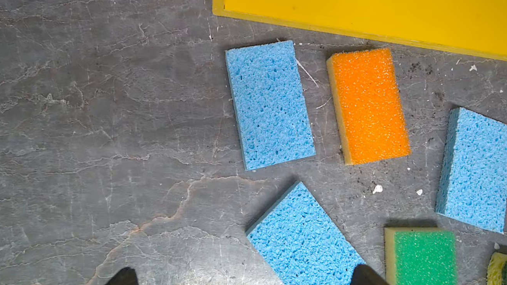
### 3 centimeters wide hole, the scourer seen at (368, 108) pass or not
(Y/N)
N

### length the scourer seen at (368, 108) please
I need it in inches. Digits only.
4.4

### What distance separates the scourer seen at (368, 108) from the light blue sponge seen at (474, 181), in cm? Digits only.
14.9

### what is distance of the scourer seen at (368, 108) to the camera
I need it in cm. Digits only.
28.0

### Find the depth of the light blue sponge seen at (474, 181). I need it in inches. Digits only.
11.6

